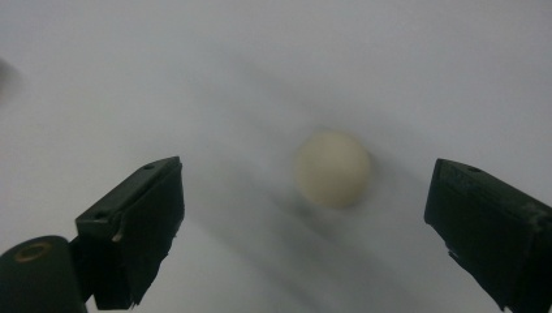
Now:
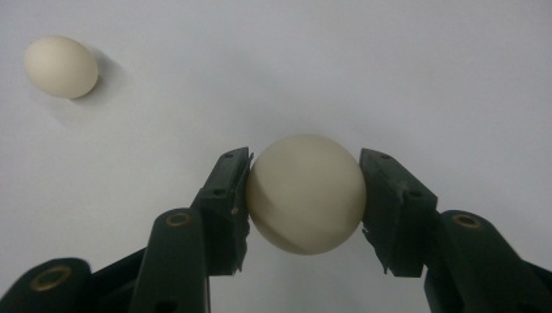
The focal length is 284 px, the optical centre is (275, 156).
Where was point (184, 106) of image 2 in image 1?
[83, 108]
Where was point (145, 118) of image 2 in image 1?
[38, 123]
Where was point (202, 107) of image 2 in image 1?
[104, 108]
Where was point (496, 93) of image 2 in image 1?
[435, 75]
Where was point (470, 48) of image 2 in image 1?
[407, 28]
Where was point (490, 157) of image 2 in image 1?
[428, 147]
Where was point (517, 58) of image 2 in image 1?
[458, 36]
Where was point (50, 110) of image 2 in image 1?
out of view
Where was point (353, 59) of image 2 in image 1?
[275, 46]
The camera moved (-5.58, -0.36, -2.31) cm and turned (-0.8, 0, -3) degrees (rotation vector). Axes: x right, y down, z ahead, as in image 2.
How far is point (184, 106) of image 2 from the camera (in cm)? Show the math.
In image 1: (83, 108)
Lens distortion: small
Without the rotation = (83, 108) rotated by (0.8, 0, 3) degrees = (85, 94)
Shift in x = 85 - 184 = -99 px
Pixels from centre = 85 - 275 = -190 px
Depth = (focal length * move right - pixels from centre * move ahead) / shift = (284 * (-5.58) - (-190) * (-2.31)) / (-99) = (-1584.72 - 438.9) / (-99) = -2023.62 / (-99) = 20.4 cm
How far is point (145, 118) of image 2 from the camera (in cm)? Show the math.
In image 1: (38, 123)
Lens distortion: small
Without the rotation = (38, 123) rotated by (0.8, 0, 3) degrees = (40, 107)
Shift in x = 40 - 145 = -105 px
Pixels from centre = 40 - 275 = -235 px
Depth = (focal length * move right - pixels from centre * move ahead) / shift = (284 * (-5.58) - (-235) * (-2.31)) / (-105) = (-1584.72 - 542.85) / (-105) = -2127.57 / (-105) = 20.3 cm
